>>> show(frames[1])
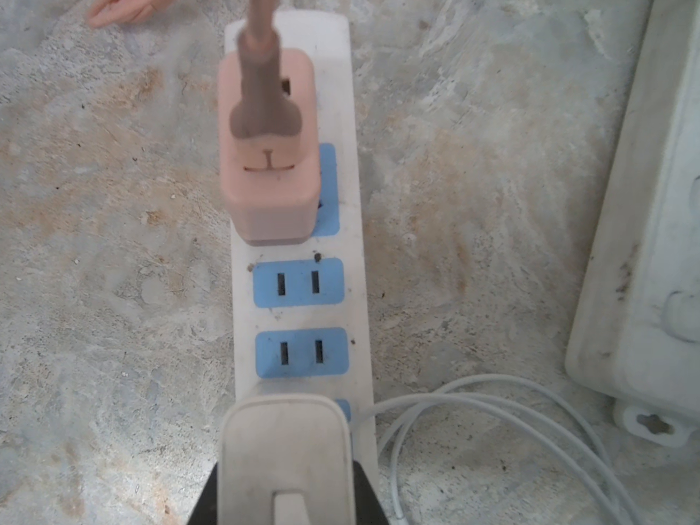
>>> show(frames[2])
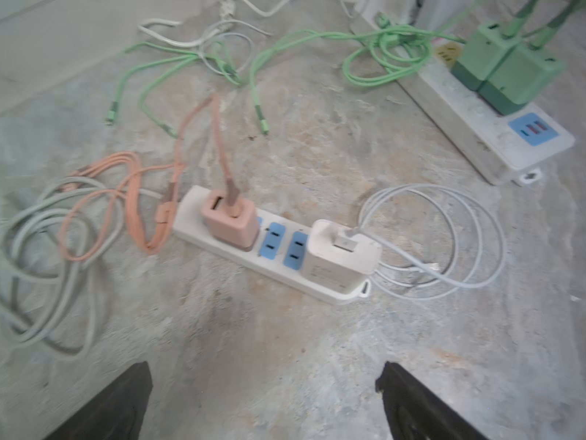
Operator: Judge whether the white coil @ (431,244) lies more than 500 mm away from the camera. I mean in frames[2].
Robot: no
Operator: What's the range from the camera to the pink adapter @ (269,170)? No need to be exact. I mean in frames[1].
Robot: 98 mm
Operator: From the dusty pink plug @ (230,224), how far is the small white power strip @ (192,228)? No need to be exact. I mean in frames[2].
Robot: 72 mm
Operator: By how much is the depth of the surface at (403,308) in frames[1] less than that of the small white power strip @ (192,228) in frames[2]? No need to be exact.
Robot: 66 mm
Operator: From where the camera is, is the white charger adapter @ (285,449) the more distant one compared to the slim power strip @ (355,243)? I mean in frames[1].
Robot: no
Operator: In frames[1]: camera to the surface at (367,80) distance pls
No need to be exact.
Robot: 177 mm
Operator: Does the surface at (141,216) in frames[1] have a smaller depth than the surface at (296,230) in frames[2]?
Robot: yes
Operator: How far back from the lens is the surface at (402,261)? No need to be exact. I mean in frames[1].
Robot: 169 mm
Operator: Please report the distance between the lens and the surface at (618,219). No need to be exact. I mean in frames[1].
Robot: 166 mm
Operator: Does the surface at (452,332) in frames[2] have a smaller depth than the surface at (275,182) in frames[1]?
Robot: no
